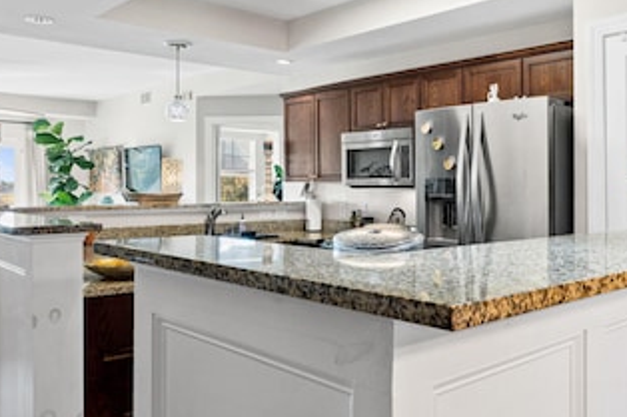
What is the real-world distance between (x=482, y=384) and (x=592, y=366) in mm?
384

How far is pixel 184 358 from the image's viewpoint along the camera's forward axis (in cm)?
137

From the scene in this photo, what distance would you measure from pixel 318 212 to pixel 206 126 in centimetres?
281

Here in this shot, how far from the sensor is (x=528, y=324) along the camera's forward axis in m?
1.08

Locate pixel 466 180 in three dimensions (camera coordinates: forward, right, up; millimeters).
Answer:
(3453, 919, 168)

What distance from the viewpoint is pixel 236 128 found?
25.0 ft

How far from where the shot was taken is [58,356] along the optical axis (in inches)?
92.4

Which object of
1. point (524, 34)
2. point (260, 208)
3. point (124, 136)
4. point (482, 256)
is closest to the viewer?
point (482, 256)

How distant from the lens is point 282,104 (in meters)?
6.31

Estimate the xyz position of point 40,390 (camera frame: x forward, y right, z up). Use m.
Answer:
(2.30, -0.96, -0.65)

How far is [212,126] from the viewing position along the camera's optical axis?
24.3 ft

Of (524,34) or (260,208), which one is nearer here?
(524,34)

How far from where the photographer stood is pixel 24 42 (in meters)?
5.89

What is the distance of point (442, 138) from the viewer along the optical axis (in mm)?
3694

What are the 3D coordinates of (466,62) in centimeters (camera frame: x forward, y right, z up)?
(393, 105, 100)

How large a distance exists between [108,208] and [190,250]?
2696 millimetres

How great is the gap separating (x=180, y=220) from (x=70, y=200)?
3.27 meters

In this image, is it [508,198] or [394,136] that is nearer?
[508,198]

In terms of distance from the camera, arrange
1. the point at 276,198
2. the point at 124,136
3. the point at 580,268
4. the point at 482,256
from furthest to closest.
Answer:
the point at 124,136 → the point at 276,198 → the point at 482,256 → the point at 580,268

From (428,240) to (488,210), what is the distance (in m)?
0.66

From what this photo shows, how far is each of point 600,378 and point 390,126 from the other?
3.43m

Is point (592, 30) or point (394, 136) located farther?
point (394, 136)

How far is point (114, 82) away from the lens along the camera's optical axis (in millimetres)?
7977
